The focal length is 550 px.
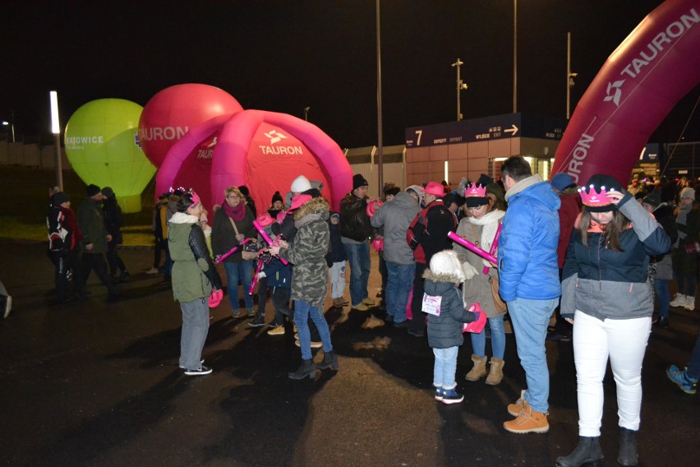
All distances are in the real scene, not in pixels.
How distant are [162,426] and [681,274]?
697cm

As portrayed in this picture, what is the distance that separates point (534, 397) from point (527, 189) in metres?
1.56

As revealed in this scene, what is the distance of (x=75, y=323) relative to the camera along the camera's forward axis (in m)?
7.60

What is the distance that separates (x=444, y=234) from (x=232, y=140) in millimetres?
8489

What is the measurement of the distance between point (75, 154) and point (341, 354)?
2124cm

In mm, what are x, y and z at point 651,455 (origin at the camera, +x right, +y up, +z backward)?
(2053, -1506, -3764)

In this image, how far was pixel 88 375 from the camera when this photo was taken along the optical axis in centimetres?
558

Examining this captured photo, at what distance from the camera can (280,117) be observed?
49.3 ft

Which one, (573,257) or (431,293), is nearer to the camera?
(573,257)

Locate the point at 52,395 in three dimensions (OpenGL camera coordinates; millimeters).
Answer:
(-2724, -1484, -5062)

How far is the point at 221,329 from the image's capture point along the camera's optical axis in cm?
715

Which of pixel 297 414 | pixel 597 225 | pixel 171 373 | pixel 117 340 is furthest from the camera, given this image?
pixel 117 340

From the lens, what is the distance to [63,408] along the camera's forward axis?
478 cm

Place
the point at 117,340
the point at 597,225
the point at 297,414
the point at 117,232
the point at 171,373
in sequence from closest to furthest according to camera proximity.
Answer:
the point at 597,225 → the point at 297,414 → the point at 171,373 → the point at 117,340 → the point at 117,232

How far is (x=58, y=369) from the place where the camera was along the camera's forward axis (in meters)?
5.76

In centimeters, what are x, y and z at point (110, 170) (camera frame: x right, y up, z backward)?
(-1007, 264, -2327)

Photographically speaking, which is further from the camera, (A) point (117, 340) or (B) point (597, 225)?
(A) point (117, 340)

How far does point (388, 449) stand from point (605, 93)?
7.04m

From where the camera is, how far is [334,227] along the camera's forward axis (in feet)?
25.7

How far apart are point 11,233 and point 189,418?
19.0m

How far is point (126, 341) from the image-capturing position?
6691 millimetres

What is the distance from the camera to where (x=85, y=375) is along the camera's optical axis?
558 centimetres

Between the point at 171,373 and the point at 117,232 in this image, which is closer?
the point at 171,373
